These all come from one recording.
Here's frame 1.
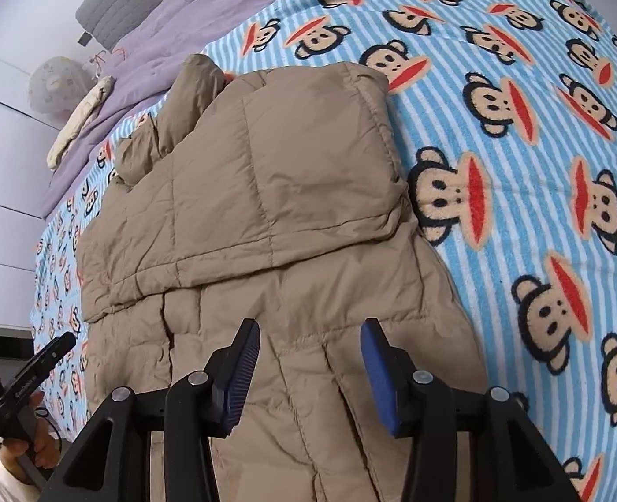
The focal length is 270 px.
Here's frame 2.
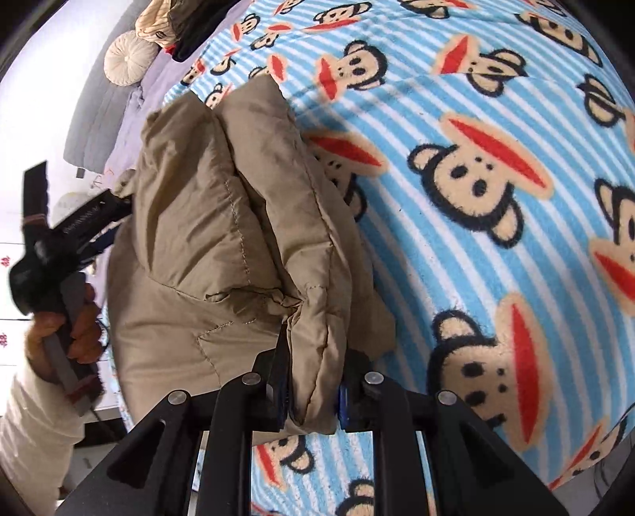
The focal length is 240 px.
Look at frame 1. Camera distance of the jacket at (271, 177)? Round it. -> 0.19 metres
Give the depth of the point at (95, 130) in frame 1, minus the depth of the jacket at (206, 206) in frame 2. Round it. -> 0.42 metres
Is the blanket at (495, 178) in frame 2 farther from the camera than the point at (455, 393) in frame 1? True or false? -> true
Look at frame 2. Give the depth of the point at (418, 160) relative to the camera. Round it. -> 0.13 metres
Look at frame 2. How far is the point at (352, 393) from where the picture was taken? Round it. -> 0.07 metres
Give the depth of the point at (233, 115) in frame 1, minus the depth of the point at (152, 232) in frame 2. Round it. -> 0.08 metres
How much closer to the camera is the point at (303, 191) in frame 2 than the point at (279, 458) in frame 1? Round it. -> 0.04 metres
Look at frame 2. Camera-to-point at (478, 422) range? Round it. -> 0.05 metres
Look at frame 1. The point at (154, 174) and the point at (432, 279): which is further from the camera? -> the point at (154, 174)
